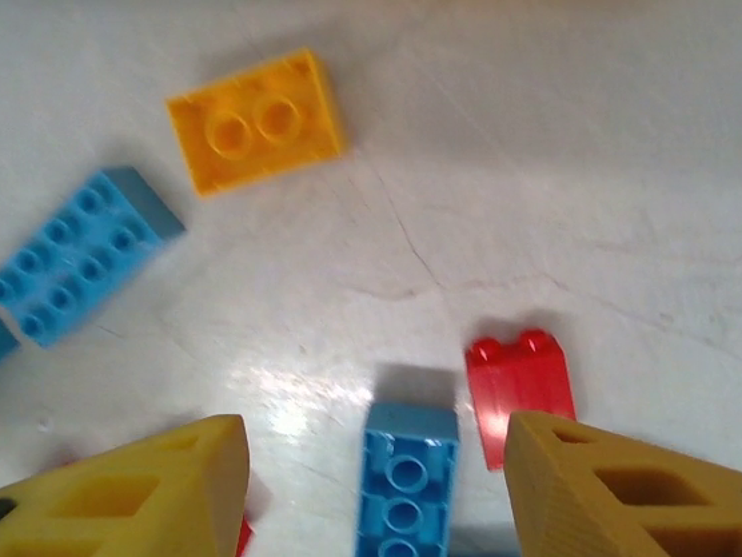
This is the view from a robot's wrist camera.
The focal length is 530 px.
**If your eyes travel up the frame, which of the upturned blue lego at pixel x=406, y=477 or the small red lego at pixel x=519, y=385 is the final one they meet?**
The small red lego

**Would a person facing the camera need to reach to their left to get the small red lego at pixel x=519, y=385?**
Yes

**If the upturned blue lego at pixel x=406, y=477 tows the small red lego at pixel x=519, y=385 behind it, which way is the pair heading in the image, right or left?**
Left

